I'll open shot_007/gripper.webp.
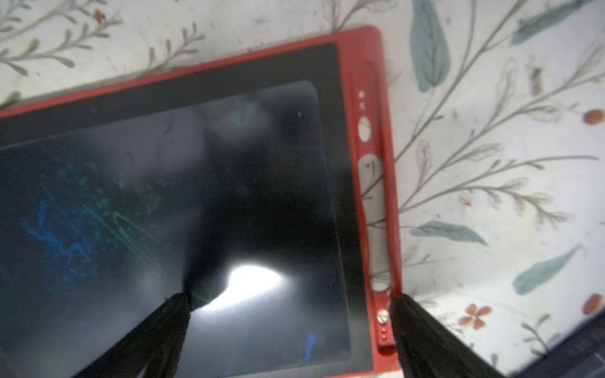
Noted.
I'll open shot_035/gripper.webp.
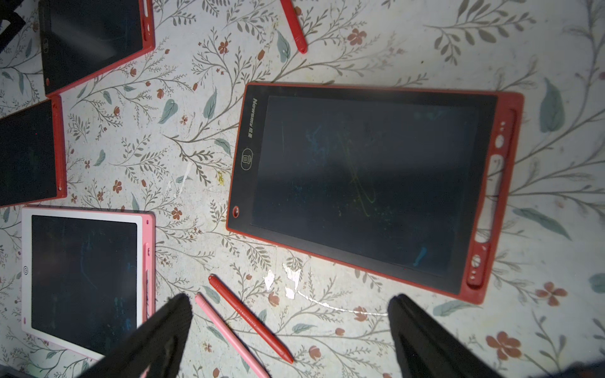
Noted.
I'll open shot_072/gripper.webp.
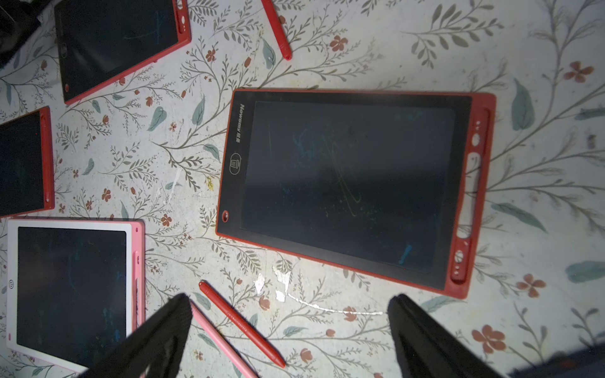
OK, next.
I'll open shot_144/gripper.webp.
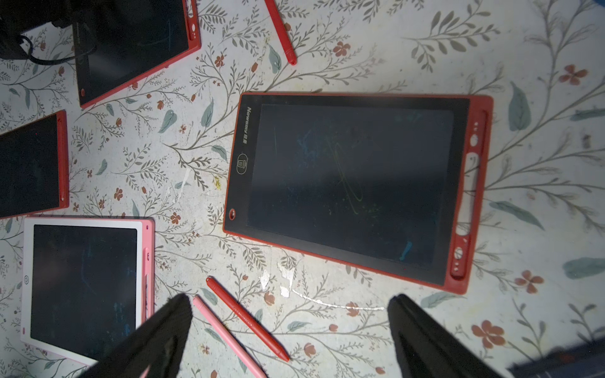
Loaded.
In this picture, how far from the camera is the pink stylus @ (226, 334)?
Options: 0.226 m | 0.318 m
0.226 m
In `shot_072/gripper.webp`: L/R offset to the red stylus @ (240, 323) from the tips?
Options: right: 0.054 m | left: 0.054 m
left: 0.054 m
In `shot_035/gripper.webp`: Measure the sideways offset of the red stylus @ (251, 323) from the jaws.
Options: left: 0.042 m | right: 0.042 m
left: 0.042 m
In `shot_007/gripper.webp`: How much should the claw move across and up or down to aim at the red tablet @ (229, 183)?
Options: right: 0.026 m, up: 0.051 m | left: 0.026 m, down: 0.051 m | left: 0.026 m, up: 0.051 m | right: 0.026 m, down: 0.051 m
left: 0.026 m, up: 0.051 m
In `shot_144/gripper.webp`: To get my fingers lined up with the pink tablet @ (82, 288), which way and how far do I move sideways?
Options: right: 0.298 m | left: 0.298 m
left: 0.298 m
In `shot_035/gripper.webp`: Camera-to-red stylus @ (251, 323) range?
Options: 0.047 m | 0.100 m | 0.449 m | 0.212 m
0.212 m
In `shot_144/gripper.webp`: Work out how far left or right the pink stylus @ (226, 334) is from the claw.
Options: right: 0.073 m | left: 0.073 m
left: 0.073 m
